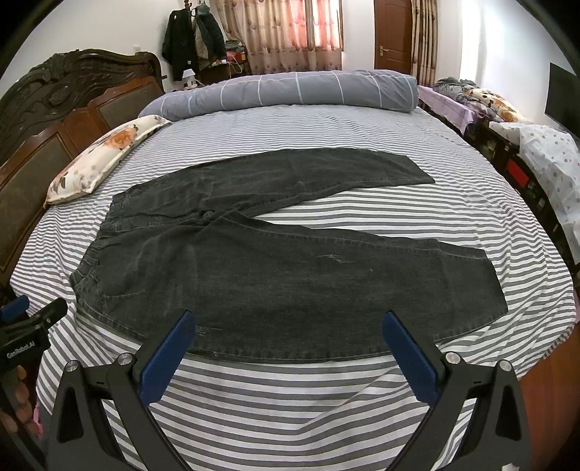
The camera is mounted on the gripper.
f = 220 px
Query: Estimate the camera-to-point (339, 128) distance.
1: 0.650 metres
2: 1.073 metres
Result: 1
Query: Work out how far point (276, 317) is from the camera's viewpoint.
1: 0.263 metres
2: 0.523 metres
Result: 1
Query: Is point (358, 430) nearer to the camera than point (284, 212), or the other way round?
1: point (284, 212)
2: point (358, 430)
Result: 2
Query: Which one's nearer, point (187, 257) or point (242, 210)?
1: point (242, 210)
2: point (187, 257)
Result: 2
